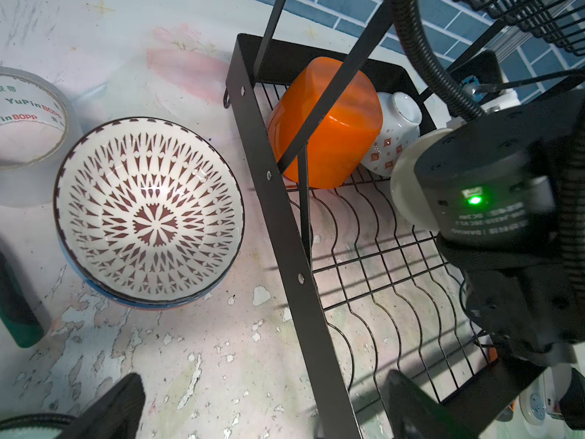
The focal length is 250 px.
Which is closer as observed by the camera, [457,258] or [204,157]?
[457,258]

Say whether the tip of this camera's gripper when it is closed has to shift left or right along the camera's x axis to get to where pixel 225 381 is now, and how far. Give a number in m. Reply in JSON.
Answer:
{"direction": "left", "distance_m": 0.047}

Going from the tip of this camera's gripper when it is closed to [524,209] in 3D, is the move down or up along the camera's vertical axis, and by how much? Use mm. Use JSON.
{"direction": "up", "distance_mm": 62}

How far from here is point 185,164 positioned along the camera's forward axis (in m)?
0.191

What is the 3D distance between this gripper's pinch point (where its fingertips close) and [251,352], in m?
0.150

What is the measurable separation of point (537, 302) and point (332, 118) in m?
0.184

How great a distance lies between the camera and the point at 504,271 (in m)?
0.150

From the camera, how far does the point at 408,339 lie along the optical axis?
0.314 m

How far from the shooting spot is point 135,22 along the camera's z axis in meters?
0.308

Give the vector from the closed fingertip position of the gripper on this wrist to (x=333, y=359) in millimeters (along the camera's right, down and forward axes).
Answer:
(43, 41, 94)

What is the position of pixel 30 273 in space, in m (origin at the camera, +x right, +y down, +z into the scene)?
(-0.208, 0.039, 0.166)

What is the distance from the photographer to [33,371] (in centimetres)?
14.6

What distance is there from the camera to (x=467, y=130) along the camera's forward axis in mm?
162

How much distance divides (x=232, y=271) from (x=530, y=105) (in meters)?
0.228

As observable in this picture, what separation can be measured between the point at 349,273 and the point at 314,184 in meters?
0.110

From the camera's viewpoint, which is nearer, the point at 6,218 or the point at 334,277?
the point at 6,218

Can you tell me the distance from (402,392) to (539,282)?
11.5cm

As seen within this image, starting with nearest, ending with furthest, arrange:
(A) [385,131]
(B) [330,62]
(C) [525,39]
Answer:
(B) [330,62]
(A) [385,131]
(C) [525,39]

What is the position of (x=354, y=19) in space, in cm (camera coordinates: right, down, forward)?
(12.0, -37.8, 55.7)

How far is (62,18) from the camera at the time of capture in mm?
263

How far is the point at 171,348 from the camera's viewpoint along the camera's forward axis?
0.193 meters

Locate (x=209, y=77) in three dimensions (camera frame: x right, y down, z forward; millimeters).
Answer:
(-113, -175, 330)

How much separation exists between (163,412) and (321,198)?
0.271 metres

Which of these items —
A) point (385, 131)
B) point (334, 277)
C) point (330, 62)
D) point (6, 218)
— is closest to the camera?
point (6, 218)

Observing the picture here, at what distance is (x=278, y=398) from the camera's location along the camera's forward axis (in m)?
0.219

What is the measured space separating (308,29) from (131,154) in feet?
1.438
